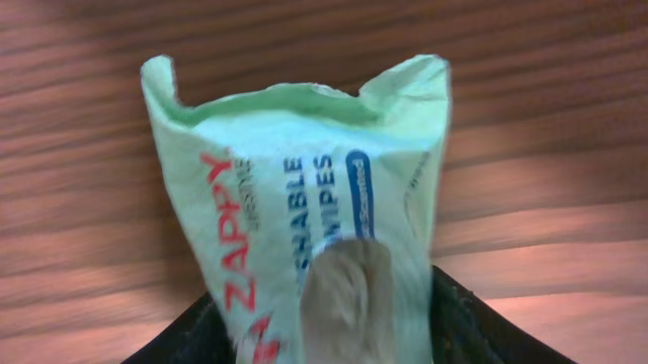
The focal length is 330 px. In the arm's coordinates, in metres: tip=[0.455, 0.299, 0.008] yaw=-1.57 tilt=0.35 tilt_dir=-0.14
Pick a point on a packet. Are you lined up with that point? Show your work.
Packet: at (300, 163)
Going straight down, the gripper lands at: (320, 300)
Error right in the picture ≈ -0.005 m
Error up in the picture ≈ 0.040 m
Picture right, in the arm's axes = (cos(yaw), sin(yaw)) = (cos(-1.57), sin(-1.57)) = (0.001, -1.000)
Picture up, in the arm's axes = (-sin(yaw), cos(yaw)) = (1.000, 0.001)
Move = error right × picture right + error up × picture up = -0.005 × (0.001, -1.000) + 0.040 × (1.000, 0.001) = (0.040, 0.005) m
Target = tip + move = (0.455, 0.299) + (0.040, 0.005) = (0.495, 0.304) m
Length of the move = √(0.040² + 0.005²) = 0.040 m
Lined up (within 0.02 m)? 0.040 ≥ 0.02, so no
